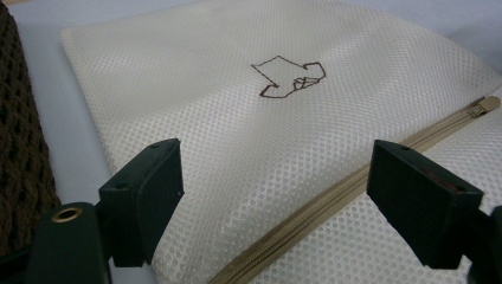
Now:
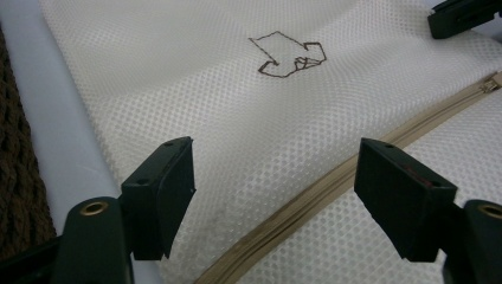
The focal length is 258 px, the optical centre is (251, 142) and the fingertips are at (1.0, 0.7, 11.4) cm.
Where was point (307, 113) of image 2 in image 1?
[306, 131]
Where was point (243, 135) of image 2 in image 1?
[244, 157]
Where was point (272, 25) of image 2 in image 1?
[274, 50]
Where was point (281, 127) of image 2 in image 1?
[280, 148]
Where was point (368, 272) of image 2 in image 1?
[372, 280]
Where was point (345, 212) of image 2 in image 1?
[348, 222]
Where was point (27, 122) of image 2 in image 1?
[46, 144]
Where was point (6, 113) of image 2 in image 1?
[29, 135]
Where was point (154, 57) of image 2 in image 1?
[162, 84]
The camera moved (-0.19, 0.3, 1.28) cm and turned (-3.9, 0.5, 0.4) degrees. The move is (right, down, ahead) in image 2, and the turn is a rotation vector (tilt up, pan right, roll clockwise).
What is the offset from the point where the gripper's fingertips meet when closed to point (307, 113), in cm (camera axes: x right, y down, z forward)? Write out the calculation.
In image 1: (306, 131)
Lens distortion: small
Without the rotation = (306, 131) rotated by (3.9, -0.5, -0.4) degrees = (304, 113)
Parallax in x = 304 - 307 = -3 px, too small to triangulate
Depth ≈ 16.3 cm
Right of the camera = (x - centre x) · depth / focal length = (307 - 251) · 16.3 / 258 = 3.5 cm
Down from the camera = (y - centre y) · depth / focal length = (113 - 142) · 16.3 / 258 = -1.8 cm
Offset = (right, down, depth) - fingertips = (3.5, -1.8, 16.3) - (1.0, 0.7, 11.4) = (2.5, -2.5, 4.9) cm
Between the fingers? no
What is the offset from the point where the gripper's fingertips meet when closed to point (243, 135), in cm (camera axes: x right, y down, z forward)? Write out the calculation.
In image 1: (244, 157)
Lens distortion: small
Without the rotation = (244, 157) rotated by (3.9, -0.5, -0.4) degrees = (242, 139)
Parallax in y = 139 - 135 = 4 px, too small to triangulate
Depth ≈ 16.2 cm
Right of the camera = (x - centre x) · depth / focal length = (243 - 251) · 16.2 / 258 = -0.5 cm
Down from the camera = (y - centre y) · depth / focal length = (135 - 142) · 16.2 / 258 = -0.4 cm
Offset = (right, down, depth) - fingertips = (-0.5, -0.4, 16.2) - (1.0, 0.7, 11.4) = (-1.5, -1.1, 4.8) cm
Between the fingers? no
